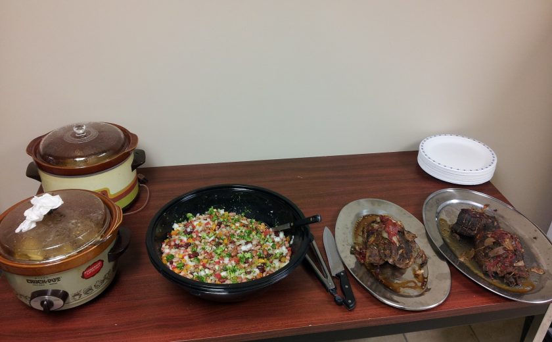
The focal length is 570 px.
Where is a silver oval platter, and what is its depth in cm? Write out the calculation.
Location: (401, 276)
Endpoints: (343, 208), (439, 304)
Apparent size = sqrt((439 - 343)^2 + (304 - 208)^2) = 136 px
Physical size: about 32.5 cm
Distance from the camera = focal length * physical size / apparent size = 570 * 32.5 / 136 = 136.2 cm
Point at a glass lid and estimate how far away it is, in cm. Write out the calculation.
Location: (81, 145)
Endpoints: (37, 150), (125, 139)
Apparent size = sqrt((125 - 37)^2 + (150 - 139)^2) = 89 px
Physical size: about 21.6 cm
Distance from the camera = focal length * physical size / apparent size = 570 * 21.6 / 89 = 138.3 cm
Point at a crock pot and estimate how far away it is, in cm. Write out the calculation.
Location: (88, 160)
Endpoints: (27, 152), (140, 164)
Apparent size = sqrt((140 - 27)^2 + (164 - 152)^2) = 114 px
Physical size: about 27.8 cm
Distance from the camera = focal length * physical size / apparent size = 570 * 27.8 / 114 = 139.0 cm
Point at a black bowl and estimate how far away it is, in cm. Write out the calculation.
Location: (229, 202)
Endpoints: (146, 241), (307, 226)
Apparent size = sqrt((307 - 146)^2 + (241 - 226)^2) = 162 px
Physical size: about 39.8 cm
Distance from the camera = focal length * physical size / apparent size = 570 * 39.8 / 162 = 140.0 cm
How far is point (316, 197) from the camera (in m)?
1.571
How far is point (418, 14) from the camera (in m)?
1.573
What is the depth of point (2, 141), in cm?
157.0
